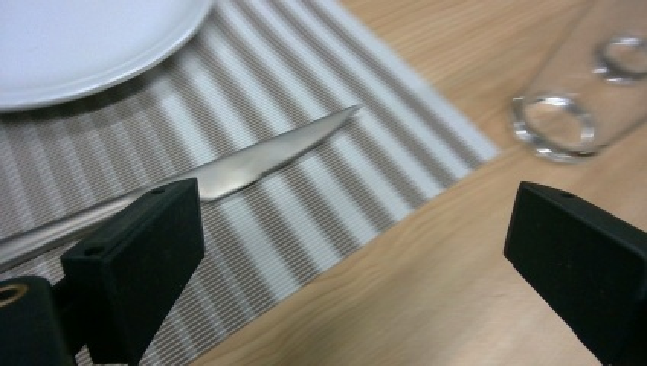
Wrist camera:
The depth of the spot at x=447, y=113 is 206 mm.
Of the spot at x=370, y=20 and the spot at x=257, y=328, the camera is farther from the spot at x=370, y=20.
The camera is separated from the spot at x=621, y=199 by 185 mm.
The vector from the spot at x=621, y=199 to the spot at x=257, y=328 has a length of 207 mm.
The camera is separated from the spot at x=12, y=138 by 172 mm.
